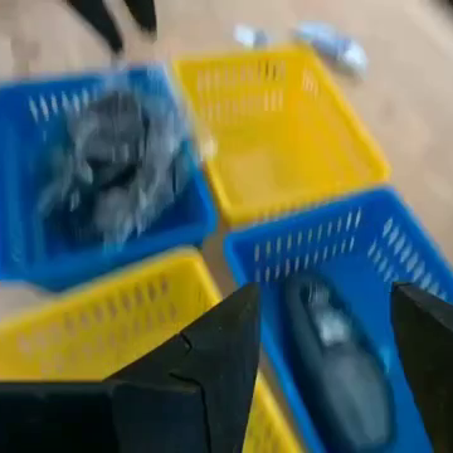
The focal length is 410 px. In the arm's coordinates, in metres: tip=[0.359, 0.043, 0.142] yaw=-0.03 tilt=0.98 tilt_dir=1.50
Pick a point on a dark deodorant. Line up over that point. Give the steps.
Dark deodorant: pixel (335, 359)
Where the gripper would land: (294, 383)
Offset right in the image ≈ 0.023 m
Offset up in the image ≈ 0.017 m
Image right, in the arm's axes = (cos(yaw), sin(yaw)) = (cos(-0.03), sin(-0.03)) = (1.000, -0.030)
Image up, in the arm's axes = (-sin(yaw), cos(yaw)) = (0.030, 1.000)
Move = offset right × image right + offset up × image up = 0.023 × (1.000, -0.030) + 0.017 × (0.030, 1.000) = (0.024, 0.016) m
Target = tip + move = (0.359, 0.043) + (0.024, 0.016) = (0.383, 0.059) m
Distance to move = √(0.024² + 0.016²) = 0.029 m
Lined up before moving (within 0.02 m)? 0.029 ≥ 0.02, so no
